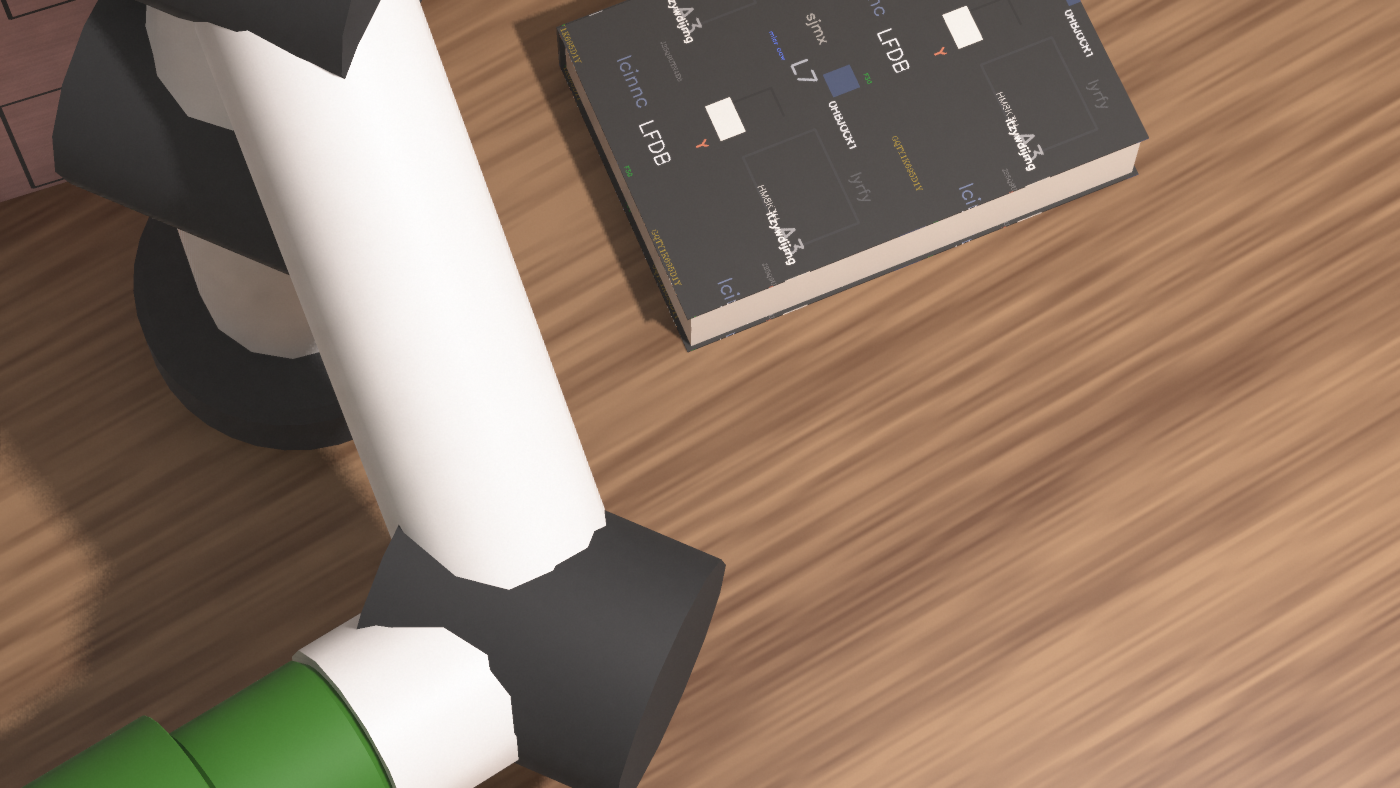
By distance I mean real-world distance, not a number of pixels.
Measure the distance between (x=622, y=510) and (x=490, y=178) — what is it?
135mm

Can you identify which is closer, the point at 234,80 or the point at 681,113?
the point at 234,80

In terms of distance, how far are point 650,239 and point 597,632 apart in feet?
0.766

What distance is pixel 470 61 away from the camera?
53.83 inches

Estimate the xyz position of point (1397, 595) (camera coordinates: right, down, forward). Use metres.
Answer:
(0.242, 0.070, 1.301)

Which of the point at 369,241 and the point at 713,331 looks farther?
the point at 713,331

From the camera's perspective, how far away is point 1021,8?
1.338m

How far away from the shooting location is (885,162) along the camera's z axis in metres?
1.318

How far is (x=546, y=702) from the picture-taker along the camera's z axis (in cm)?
113.4

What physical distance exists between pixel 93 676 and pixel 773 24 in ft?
1.087

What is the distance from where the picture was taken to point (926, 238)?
52.26 inches

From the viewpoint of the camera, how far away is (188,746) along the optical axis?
3.672ft

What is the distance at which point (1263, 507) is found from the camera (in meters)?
1.311

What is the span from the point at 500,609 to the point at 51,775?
142 mm

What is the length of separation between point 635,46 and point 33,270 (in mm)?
230

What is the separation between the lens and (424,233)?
1.103m

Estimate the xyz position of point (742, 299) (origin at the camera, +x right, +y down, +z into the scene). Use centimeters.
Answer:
(1.5, -3.3, 130.7)

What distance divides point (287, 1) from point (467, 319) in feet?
0.369

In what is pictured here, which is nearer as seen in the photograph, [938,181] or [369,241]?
[369,241]

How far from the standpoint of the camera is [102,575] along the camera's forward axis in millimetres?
1302

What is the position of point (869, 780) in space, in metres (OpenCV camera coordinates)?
(0.058, 0.132, 1.279)
